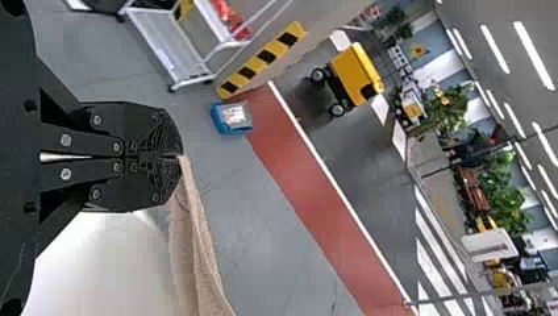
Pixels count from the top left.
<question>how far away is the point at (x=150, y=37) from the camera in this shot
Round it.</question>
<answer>about 6 feet</answer>
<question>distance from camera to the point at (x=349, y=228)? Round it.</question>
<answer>about 9 feet</answer>
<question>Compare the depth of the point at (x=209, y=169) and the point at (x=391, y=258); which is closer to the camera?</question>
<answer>the point at (x=209, y=169)</answer>
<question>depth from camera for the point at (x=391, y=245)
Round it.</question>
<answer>about 11 feet</answer>
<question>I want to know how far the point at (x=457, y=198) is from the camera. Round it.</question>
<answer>about 31 feet</answer>
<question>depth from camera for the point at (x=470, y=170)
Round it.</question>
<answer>about 32 feet</answer>
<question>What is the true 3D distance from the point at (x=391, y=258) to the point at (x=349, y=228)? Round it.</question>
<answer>about 3 feet</answer>
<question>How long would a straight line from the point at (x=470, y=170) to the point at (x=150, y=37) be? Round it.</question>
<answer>about 36 feet</answer>
